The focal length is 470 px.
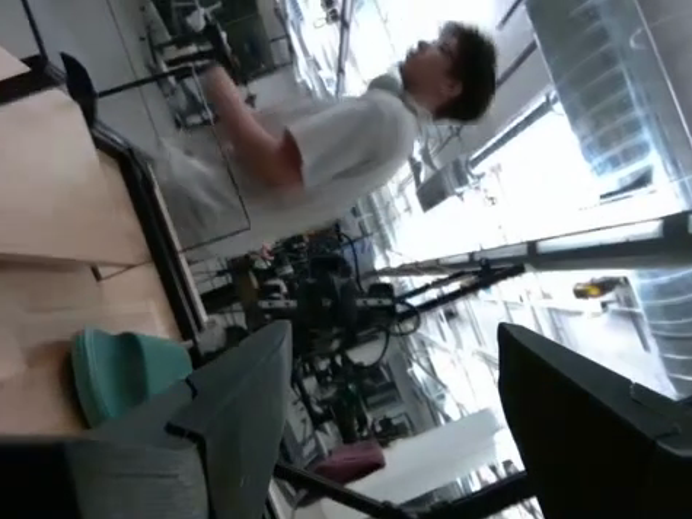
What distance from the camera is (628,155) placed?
2.42 metres

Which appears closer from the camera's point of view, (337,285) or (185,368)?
(185,368)

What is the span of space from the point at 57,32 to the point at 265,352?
3.88 meters

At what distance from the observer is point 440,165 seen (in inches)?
202.30

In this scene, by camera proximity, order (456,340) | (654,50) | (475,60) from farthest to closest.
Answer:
(456,340) > (654,50) > (475,60)

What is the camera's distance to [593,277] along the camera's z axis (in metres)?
3.51

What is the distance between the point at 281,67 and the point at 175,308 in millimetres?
5164

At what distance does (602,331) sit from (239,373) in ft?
13.60

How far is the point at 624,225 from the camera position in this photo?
2.13 m

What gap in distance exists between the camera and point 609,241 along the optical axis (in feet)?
7.16

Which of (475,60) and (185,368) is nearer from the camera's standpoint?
(185,368)

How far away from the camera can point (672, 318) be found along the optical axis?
2.46m

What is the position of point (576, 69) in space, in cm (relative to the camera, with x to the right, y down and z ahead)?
(126.2, -104.2, 254.2)

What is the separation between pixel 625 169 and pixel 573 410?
2852 mm

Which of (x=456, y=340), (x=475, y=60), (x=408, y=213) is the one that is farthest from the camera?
(x=408, y=213)

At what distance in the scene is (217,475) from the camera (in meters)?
0.07

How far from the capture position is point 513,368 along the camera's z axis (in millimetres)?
94

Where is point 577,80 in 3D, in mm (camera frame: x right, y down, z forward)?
(1278, -984, 2558)

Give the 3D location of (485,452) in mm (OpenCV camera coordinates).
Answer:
(1261, 1738, 4184)

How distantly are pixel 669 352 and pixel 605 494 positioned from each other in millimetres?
3098

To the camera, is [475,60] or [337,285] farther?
[475,60]

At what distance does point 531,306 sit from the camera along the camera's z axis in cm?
452.2

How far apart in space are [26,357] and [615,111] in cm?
275.0
